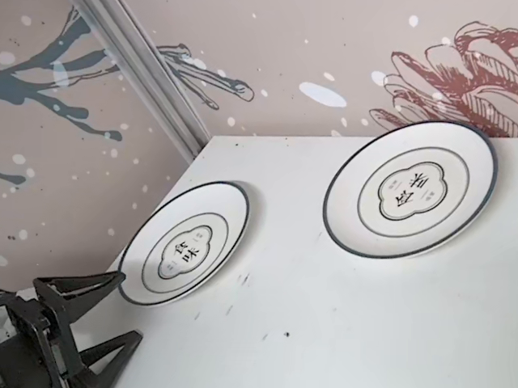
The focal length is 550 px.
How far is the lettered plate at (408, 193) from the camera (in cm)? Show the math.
True size ≈ 18.1 cm
Edges: (326, 227), (493, 153)
Size in the image = sqrt((493 - 326)^2 + (227 - 153)^2) = 183 px
Distance from the camera = focal length * true size / size in the image = 550 * 18.1 / 183 = 54.4 cm
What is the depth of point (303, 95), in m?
0.687
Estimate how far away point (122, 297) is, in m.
0.625
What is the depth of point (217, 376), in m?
0.506
